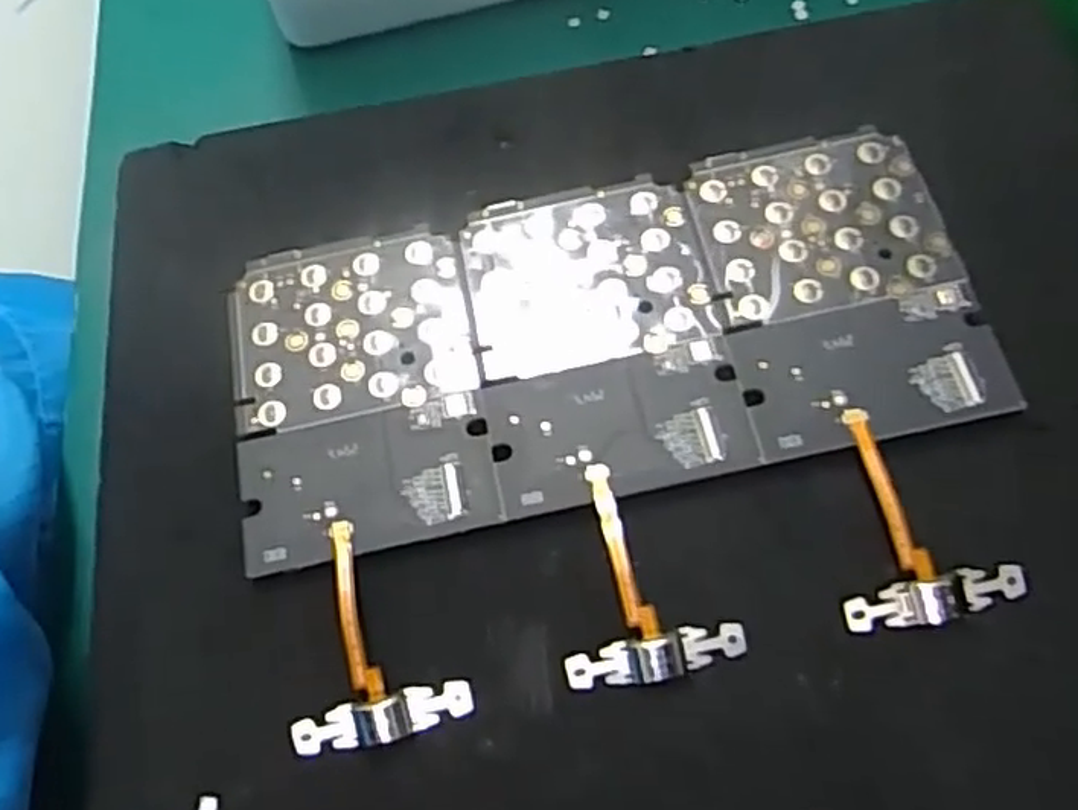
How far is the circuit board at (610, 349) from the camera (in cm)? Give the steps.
Opposite edges: (575, 189), (640, 493)
Physical size ≈ 7.1 cm
Apparent size = √((640 − 575)² + (493 − 189)²) = 311 px
Focal length ≈ 960 px
Distance = focal length × physical size / apparent size = 960 × 7.1 / 311 = 21.9 cm
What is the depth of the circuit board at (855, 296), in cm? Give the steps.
Opposite edges: (812, 139), (894, 438)
Physical size ≈ 6.9 cm
Apparent size = √((894 − 812)² + (438 − 139)²) = 310 px
Distance = focal length × physical size / apparent size = 960 × 6.9 / 310 = 21.4 cm
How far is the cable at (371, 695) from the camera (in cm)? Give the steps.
Opposite edges: (346, 520), (346, 750)
Physical size ≈ 4.7 cm
Apparent size = 750 − 520 = 230 px
Distance = focal length × physical size / apparent size = 960 × 4.7 / 230 = 19.6 cm
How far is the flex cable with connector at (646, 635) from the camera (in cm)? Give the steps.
Opposite edges: (594, 464), (593, 689)
Physical size ≈ 4.6 cm
Apparent size = √((594 − 593)² + (689 − 464)²) = 225 px
Distance = focal length × physical size / apparent size = 960 × 4.6 / 225 = 19.6 cm
